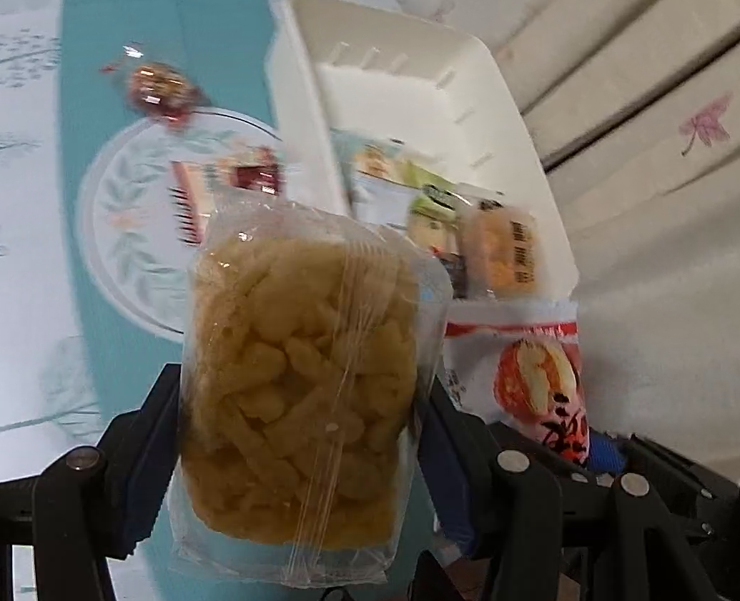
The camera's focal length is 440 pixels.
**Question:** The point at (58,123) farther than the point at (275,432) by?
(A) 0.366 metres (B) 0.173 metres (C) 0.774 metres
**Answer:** B

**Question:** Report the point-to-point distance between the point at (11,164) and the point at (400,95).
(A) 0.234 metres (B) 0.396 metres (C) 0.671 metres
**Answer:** B

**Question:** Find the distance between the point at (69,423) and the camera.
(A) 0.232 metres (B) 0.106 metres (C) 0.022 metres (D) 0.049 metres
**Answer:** A

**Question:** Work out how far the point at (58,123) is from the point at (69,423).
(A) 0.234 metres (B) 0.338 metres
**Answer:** A

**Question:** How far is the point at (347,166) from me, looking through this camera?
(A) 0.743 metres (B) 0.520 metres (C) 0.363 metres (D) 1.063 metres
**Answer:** C

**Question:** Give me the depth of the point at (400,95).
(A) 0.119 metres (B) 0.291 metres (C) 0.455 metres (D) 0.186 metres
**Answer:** C

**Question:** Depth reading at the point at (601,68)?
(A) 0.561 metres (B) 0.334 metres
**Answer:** B

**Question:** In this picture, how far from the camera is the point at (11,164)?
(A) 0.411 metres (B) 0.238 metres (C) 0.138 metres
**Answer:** B

